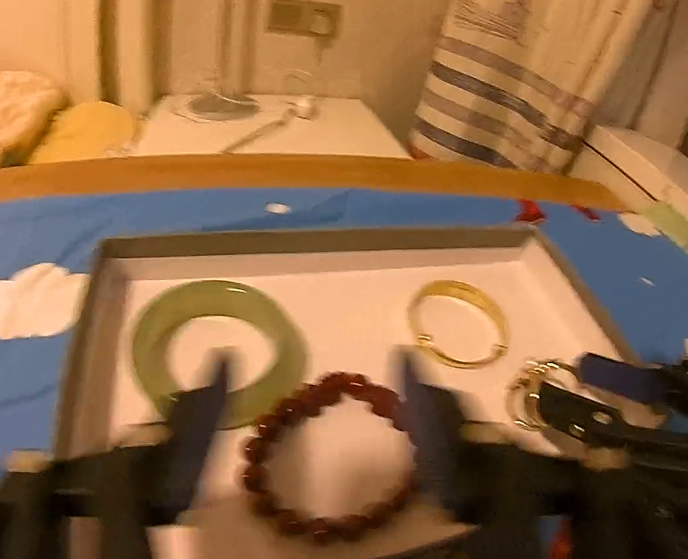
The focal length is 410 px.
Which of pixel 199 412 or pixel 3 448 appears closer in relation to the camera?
pixel 199 412

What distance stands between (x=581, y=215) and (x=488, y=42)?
444mm

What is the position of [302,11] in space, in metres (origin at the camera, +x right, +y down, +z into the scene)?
(-0.087, -0.623, 0.795)

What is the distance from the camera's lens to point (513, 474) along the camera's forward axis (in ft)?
0.236

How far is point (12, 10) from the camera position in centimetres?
52.7

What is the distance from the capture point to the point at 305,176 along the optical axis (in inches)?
12.86

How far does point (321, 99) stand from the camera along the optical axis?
36.77 inches

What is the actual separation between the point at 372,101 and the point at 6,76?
3.005 feet

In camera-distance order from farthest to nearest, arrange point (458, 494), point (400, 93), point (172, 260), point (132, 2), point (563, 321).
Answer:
point (400, 93)
point (132, 2)
point (563, 321)
point (172, 260)
point (458, 494)

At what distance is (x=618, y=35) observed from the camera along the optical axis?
39.3 centimetres

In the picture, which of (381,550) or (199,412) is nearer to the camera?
(199,412)

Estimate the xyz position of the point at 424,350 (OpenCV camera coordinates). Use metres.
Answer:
(0.043, 0.038, 0.213)

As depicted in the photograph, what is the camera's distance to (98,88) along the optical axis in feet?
2.437

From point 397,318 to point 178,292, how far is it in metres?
0.119

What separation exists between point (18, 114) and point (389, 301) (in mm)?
799

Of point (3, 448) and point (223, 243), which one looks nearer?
point (3, 448)

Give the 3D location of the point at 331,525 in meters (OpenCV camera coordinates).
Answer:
(-0.003, 0.093, 0.134)

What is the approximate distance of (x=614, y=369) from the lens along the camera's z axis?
185mm

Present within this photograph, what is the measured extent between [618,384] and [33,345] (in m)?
0.313

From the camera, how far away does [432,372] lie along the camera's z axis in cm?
20.5

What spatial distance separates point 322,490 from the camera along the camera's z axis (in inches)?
5.89

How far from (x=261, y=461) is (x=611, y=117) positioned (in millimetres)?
752

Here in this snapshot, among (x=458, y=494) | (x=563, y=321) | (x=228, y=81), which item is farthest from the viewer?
(x=228, y=81)
